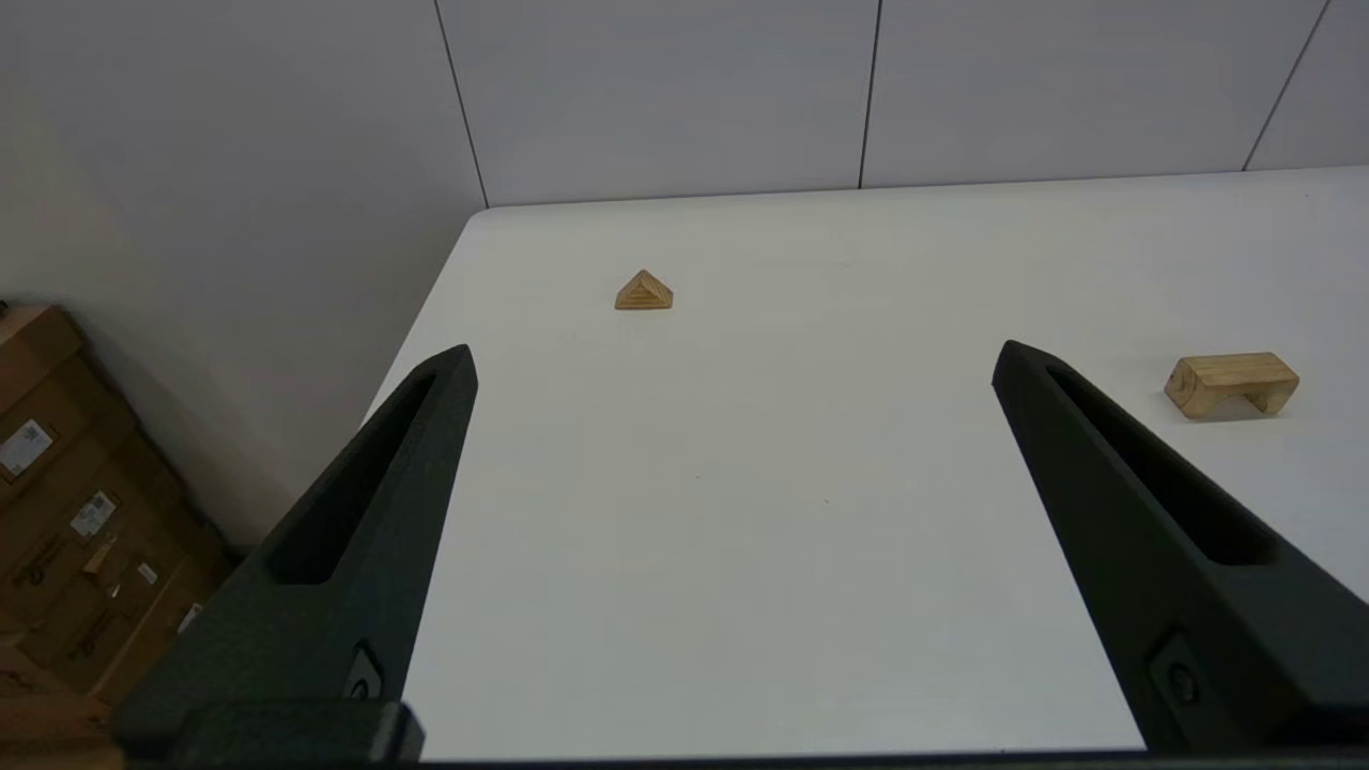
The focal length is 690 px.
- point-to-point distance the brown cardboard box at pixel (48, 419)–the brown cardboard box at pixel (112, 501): 16 centimeters
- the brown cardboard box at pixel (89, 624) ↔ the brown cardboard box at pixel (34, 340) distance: 40 centimeters
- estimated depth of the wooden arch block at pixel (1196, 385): 44 centimeters
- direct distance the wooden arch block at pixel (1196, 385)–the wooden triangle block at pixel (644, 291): 39 centimeters
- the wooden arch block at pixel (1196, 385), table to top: 3 centimeters
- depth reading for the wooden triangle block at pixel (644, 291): 57 centimeters
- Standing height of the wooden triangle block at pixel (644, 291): 2 centimeters
